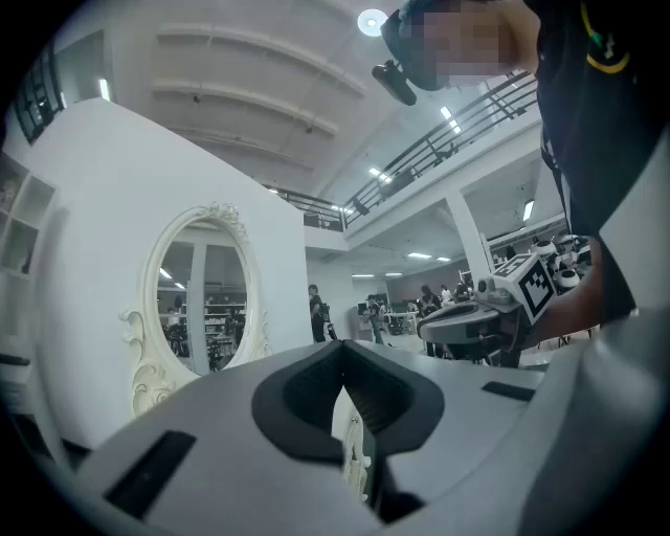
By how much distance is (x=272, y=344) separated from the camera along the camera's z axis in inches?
34.67

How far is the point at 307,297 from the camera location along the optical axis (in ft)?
4.01

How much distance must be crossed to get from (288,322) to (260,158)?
18.602 feet

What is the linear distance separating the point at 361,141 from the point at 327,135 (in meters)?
1.25

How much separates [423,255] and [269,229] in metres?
4.91

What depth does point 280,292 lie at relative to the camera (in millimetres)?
1060

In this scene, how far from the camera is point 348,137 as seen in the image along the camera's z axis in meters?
3.87

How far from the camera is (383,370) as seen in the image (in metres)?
0.06

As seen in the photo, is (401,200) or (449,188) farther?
(401,200)

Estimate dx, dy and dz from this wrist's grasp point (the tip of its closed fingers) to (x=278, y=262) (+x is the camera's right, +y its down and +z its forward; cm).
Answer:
(-43.6, -7.6, 102.1)

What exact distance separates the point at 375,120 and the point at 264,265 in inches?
176.11

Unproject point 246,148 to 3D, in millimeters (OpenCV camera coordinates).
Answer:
(-2856, -3712, 3923)

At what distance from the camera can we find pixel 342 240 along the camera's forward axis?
3.92 m

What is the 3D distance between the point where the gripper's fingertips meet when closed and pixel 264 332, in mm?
771

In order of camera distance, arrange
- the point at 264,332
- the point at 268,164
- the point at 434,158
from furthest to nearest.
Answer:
the point at 268,164 > the point at 434,158 > the point at 264,332

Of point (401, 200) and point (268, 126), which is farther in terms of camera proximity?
point (268, 126)

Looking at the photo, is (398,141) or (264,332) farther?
(398,141)

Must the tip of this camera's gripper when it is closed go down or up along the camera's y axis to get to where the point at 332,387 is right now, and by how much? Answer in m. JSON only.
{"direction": "down", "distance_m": 0.025}

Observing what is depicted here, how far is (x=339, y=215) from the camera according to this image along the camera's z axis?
419.3 centimetres

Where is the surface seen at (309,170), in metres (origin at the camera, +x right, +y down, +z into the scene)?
(-0.997, -3.454, 5.188)

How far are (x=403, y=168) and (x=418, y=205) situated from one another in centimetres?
116.5

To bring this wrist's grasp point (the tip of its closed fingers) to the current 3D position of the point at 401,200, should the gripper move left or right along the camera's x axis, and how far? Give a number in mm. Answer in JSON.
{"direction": "right", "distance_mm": 1155}

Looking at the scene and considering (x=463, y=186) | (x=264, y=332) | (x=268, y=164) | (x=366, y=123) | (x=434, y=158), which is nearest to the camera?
(x=264, y=332)

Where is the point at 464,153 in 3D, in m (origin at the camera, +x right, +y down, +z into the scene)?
(1.807, -1.592, 1.594)

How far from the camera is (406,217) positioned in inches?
103.98

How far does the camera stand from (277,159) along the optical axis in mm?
4560

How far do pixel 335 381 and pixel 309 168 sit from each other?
624.8 centimetres
